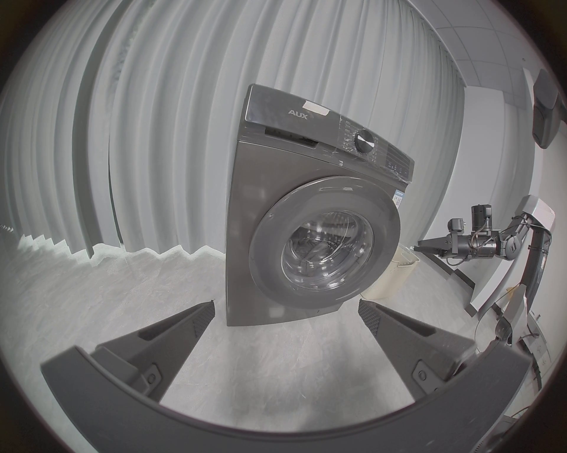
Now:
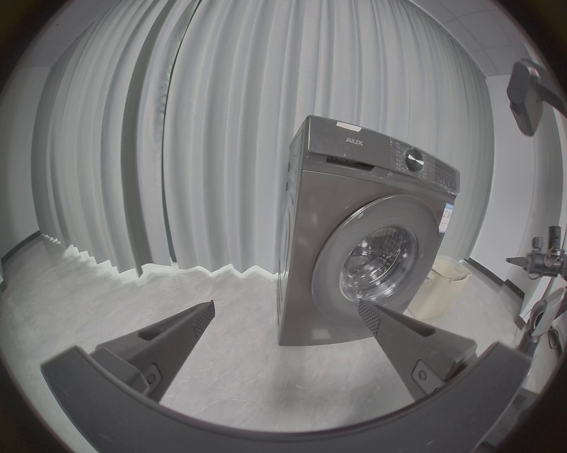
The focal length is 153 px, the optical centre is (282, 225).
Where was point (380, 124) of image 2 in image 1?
[341, 108]
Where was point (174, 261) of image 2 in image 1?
[122, 243]
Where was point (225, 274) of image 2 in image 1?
[174, 255]
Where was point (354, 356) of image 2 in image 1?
[304, 335]
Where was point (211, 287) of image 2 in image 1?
[159, 269]
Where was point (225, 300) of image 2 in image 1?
[174, 281]
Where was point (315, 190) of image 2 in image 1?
[251, 163]
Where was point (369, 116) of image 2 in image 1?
[332, 99]
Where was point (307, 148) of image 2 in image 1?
[244, 117]
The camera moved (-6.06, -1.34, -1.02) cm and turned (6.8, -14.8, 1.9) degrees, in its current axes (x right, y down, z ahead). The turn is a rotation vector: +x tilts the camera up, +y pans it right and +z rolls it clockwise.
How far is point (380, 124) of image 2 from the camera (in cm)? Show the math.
Match in image 1: (341, 108)
Lens distortion: too large to triangulate
Estimated depth ~ 71.7 cm
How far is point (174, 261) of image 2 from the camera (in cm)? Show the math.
Match in image 1: (122, 243)
Lens distortion: too large to triangulate
Estimated depth ~ 94.5 cm
